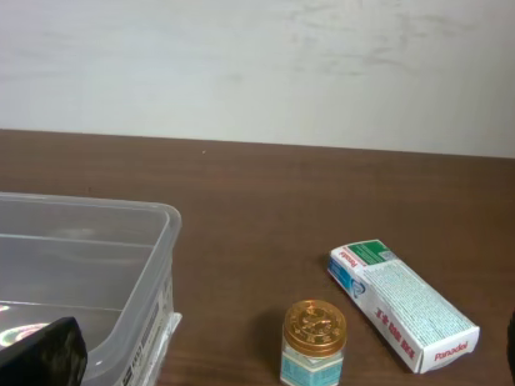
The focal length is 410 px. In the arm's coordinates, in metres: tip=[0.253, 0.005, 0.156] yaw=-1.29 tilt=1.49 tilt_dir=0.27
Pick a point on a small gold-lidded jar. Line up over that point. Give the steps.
Small gold-lidded jar: at (314, 325)
Spot straight below the gripper: below the image
Offset right in the image ≈ 0.027 m
Offset up in the image ≈ 0.113 m
Image right, in the arm's axes = (cos(yaw), sin(yaw)) = (cos(-1.29), sin(-1.29)) = (0.277, -0.961)
Image up, in the arm's axes = (-sin(yaw), cos(yaw)) = (0.961, 0.277)
Move = offset right * image right + offset up * image up = 0.027 * (0.277, -0.961) + 0.113 * (0.961, 0.277) = (0.116, 0.005) m
Goal = tip + move = (0.253, 0.005) + (0.116, 0.005) = (0.369, 0.010) m
Distance to move = sqrt(0.116^2 + 0.005^2) = 0.116 m
Lined up before moving (within 0.02 m)? 0.116 >= 0.02, so no
